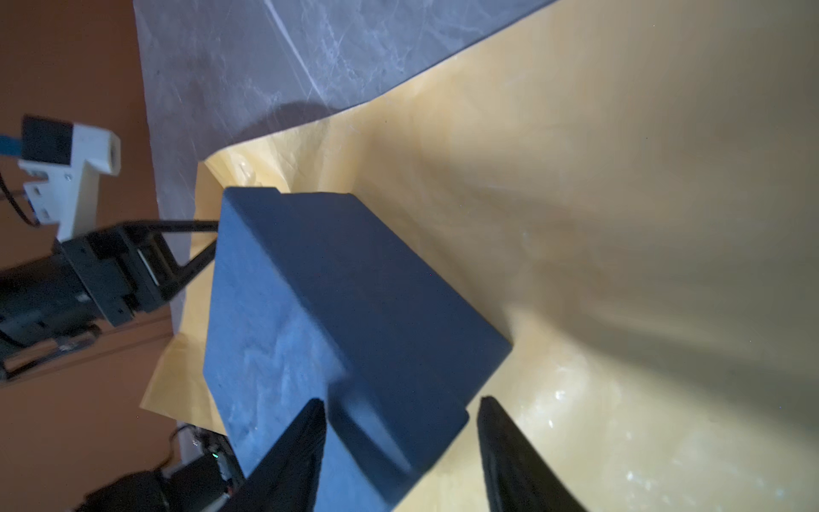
- horizontal and vertical TCP correction for the paper seen at (590, 166) (millimetres; positive means right and down): (70, -65)
- fingertips to the paper seen at (590, 166) along approach axis (millimetres): 43
